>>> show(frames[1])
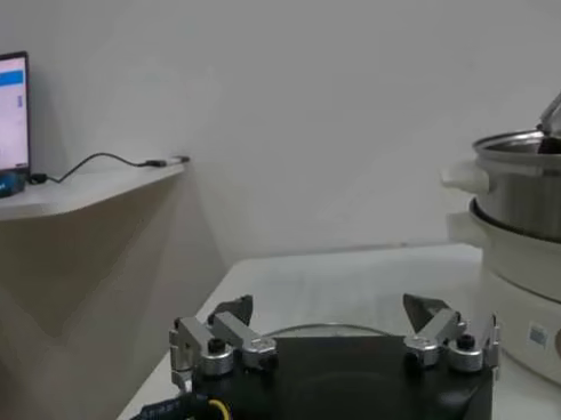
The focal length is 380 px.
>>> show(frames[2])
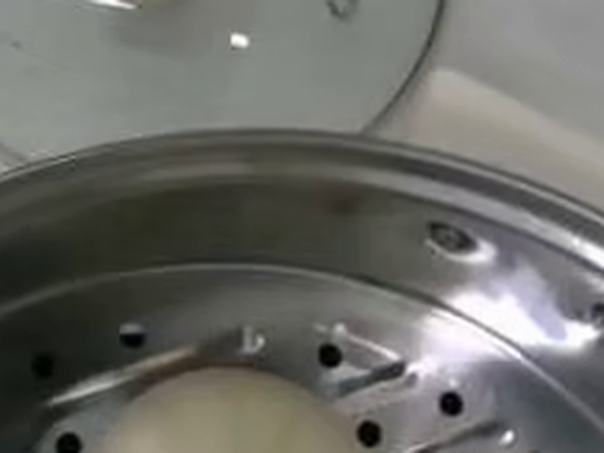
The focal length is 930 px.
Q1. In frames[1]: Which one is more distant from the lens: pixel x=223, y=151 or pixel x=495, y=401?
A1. pixel x=223, y=151

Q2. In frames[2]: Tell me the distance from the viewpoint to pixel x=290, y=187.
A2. 0.204 m

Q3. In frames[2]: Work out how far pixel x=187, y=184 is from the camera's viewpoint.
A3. 0.199 m

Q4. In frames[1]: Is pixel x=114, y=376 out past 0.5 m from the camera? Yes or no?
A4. yes

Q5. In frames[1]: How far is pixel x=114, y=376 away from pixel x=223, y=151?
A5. 0.622 m

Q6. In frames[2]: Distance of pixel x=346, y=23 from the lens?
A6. 0.461 m

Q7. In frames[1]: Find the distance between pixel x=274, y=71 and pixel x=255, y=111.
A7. 0.081 m

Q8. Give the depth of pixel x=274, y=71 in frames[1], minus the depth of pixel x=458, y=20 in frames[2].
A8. 0.225 m

